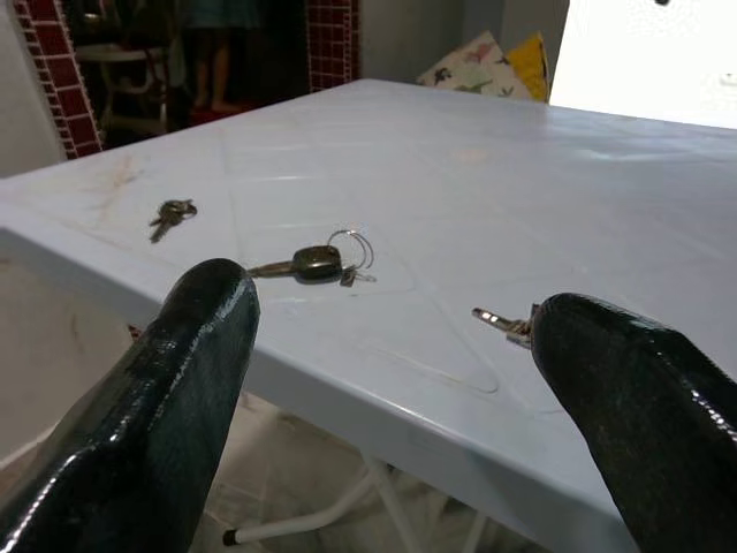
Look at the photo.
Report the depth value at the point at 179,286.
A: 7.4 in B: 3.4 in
B
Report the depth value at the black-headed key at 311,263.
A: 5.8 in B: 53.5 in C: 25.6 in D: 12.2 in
D
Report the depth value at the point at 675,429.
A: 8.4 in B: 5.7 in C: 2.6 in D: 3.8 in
C
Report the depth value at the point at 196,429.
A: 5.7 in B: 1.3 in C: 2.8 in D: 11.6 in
C
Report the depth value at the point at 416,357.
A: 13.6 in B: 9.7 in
B
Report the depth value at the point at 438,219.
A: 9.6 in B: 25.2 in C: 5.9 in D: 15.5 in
D
